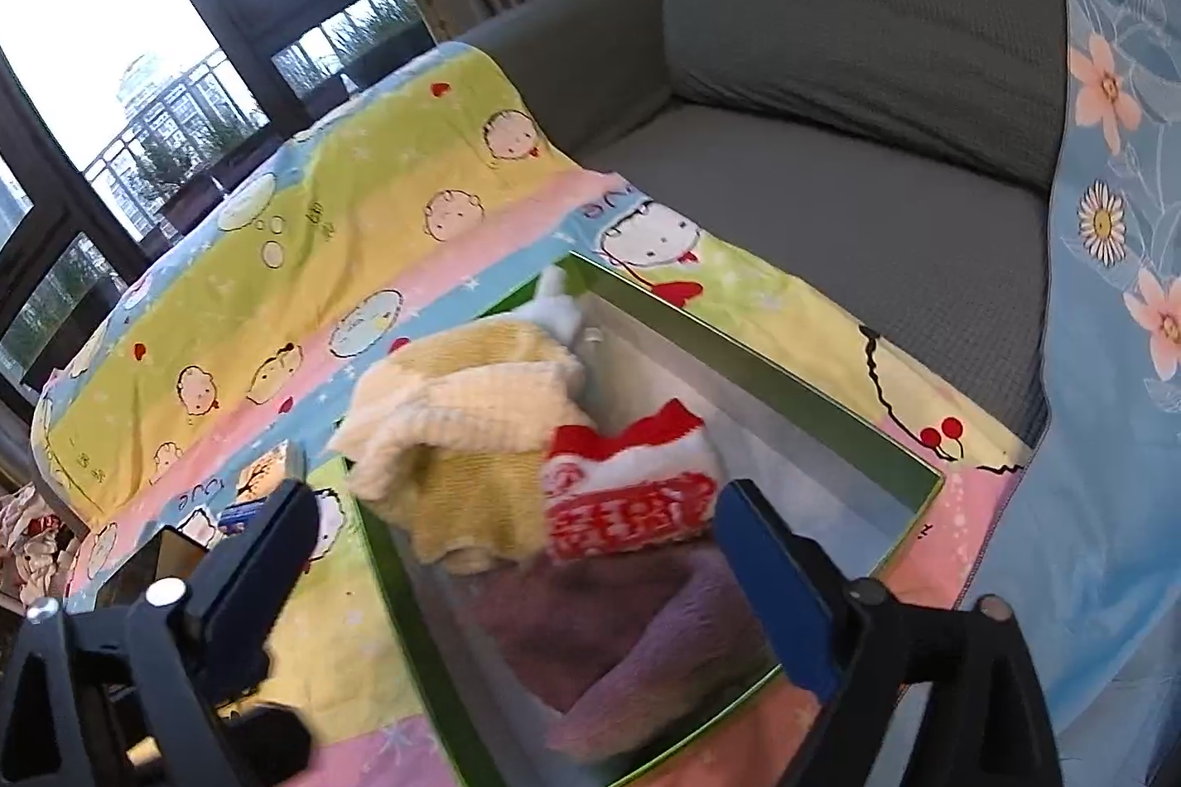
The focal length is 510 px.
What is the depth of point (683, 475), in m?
0.168
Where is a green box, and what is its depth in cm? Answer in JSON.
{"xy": [858, 447], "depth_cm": 17.3}
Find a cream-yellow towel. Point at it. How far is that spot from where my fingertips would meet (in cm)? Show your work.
Where the fingertips would meet: at (528, 485), depth ≈ 12.9 cm
Cream-yellow towel: at (448, 429), depth ≈ 20.7 cm
Ahead = object depth − fingertip depth = 20.7 − 12.9 = 7.8 cm
Right of the fingertips ≈ -3.2 cm
Down from the fingertips ≈ -0.2 cm
Distance = √(ahead² + right² + down²) = √(7.8² + (-3.2)² + (-0.2)²) = 8.4 cm
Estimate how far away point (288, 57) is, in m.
1.046
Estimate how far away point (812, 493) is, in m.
0.219
